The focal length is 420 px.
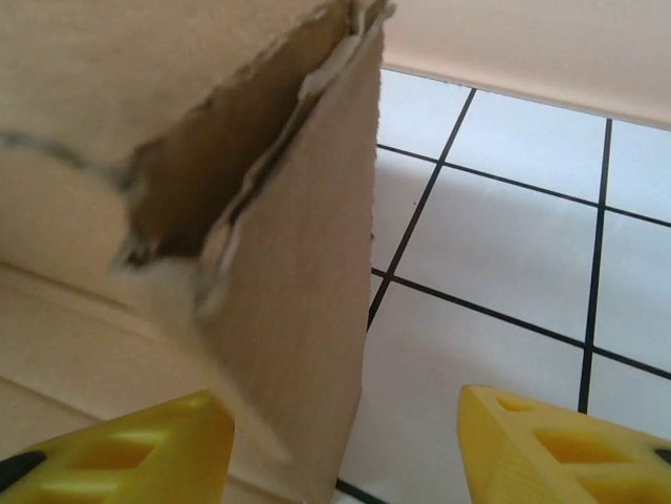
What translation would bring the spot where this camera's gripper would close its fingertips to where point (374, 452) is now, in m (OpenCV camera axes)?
(0.014, 0.044, 0.073)

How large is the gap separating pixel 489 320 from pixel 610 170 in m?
0.151

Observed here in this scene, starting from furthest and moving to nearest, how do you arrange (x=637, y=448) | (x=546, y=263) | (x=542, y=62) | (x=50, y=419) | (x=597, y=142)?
(x=542, y=62) → (x=597, y=142) → (x=546, y=263) → (x=50, y=419) → (x=637, y=448)

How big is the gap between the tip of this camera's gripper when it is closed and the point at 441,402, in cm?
10.0

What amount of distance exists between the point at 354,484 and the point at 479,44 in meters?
0.334

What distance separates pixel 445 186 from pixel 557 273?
0.083m

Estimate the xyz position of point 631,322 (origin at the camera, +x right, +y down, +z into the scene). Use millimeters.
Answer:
(145, 32, 200)

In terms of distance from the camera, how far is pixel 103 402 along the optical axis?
0.179 meters

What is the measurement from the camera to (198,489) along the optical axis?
0.074 meters

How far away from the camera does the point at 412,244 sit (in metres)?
0.232

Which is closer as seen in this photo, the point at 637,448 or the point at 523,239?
the point at 637,448

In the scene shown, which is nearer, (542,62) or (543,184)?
(543,184)

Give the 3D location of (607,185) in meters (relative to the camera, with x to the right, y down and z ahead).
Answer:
(0.172, -0.045, 0.259)

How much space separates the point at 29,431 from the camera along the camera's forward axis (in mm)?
172

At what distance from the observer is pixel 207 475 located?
7.8 centimetres

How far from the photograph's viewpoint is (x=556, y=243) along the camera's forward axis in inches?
9.10

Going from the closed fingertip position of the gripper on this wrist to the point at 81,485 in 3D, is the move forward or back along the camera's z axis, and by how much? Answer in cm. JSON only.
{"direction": "back", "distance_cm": 3.5}

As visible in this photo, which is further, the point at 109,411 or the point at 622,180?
the point at 622,180

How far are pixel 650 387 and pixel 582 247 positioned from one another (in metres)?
0.079

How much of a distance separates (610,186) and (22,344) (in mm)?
340

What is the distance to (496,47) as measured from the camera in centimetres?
33.3

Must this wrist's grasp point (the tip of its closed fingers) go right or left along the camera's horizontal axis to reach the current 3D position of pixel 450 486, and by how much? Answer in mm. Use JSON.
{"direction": "right", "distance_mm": 42}

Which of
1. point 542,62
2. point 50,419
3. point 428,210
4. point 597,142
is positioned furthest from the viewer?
point 542,62

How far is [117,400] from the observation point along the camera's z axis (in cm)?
18.0

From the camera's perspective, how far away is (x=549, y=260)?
22.4 cm

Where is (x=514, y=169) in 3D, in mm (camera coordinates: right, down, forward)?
(117, -56, 269)

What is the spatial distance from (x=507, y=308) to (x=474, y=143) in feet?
0.432
